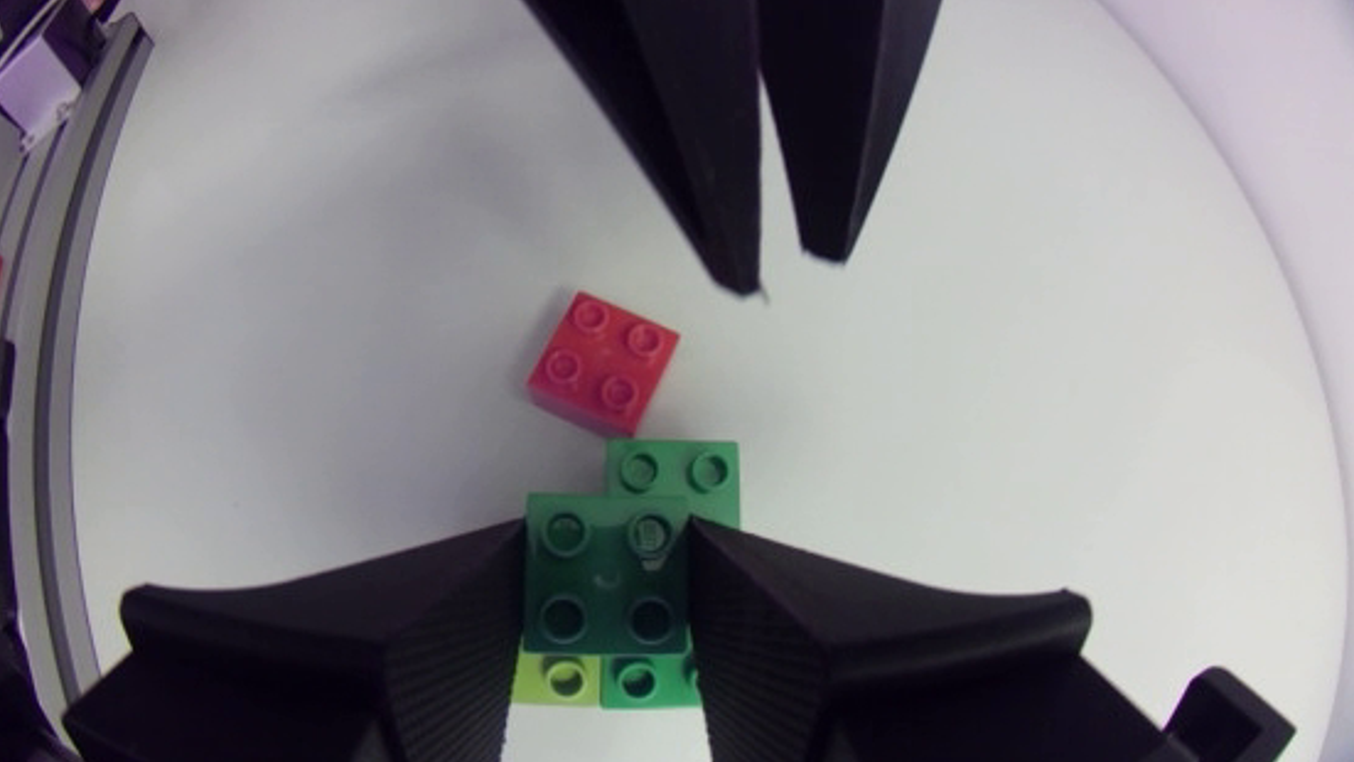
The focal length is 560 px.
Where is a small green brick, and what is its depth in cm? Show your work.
Position in the image: (689, 470)
Endpoints: (605, 479), (737, 485)
Apparent span = √((737 - 605)² + (485 - 479)²) = 132 px
Physical span ≈ 3.2 cm
Distance from the camera = focal length · physical span / apparent span = 560 · 3.2 / 132 = 13.6 cm
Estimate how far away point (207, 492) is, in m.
0.151
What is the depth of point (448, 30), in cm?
22.1
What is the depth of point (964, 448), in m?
0.161
